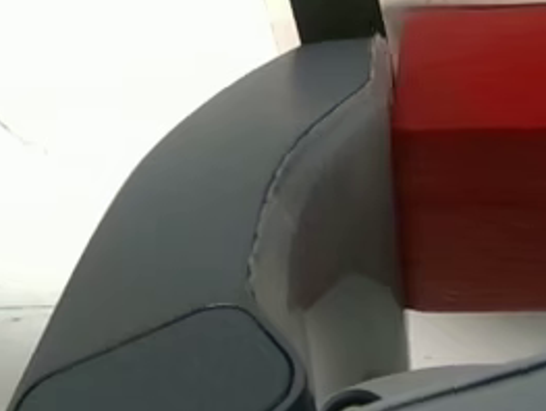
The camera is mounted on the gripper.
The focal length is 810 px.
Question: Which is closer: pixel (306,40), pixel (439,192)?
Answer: pixel (439,192)

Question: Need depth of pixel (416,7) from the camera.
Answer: 6.1 inches

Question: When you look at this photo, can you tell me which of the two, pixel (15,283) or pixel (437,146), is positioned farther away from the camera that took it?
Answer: pixel (15,283)

